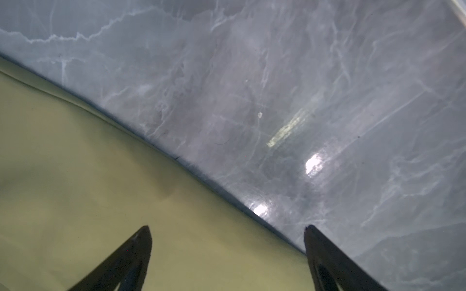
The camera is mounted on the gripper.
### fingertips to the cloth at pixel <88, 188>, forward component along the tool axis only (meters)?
0.039 m

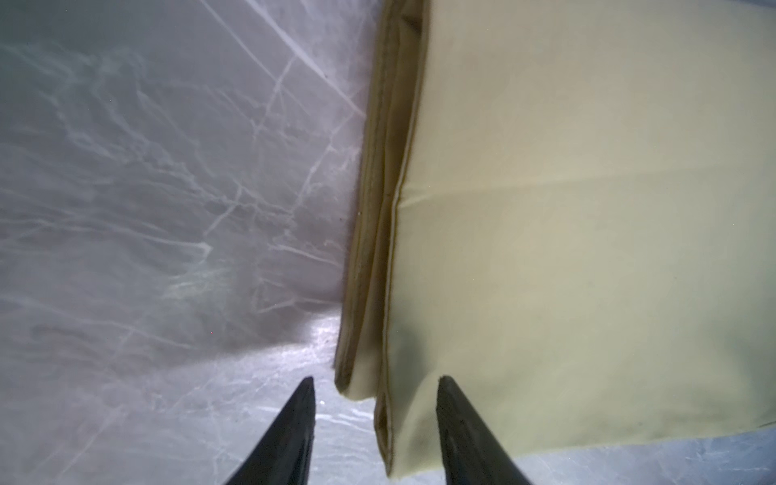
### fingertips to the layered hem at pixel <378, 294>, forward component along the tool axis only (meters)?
0.026 m

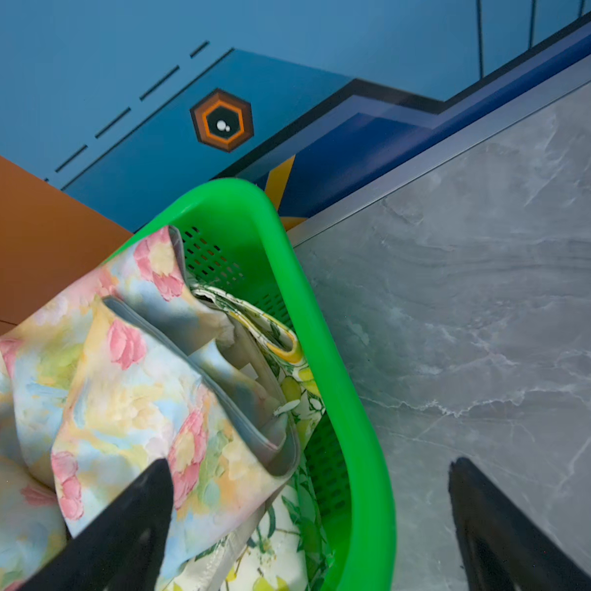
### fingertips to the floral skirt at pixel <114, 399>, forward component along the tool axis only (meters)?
0.088 m

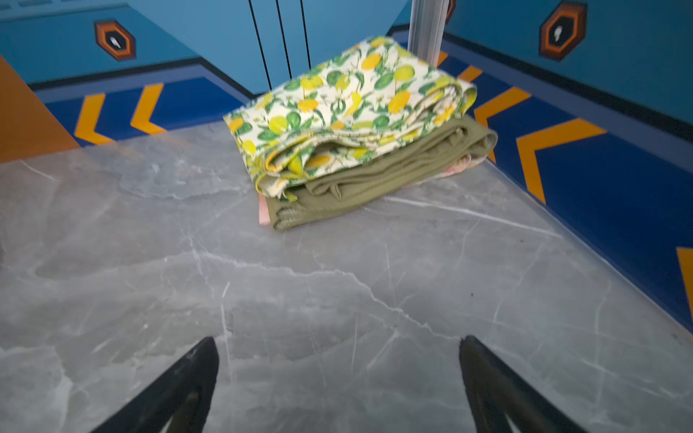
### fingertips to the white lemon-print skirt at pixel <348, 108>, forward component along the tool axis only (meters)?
0.220 m

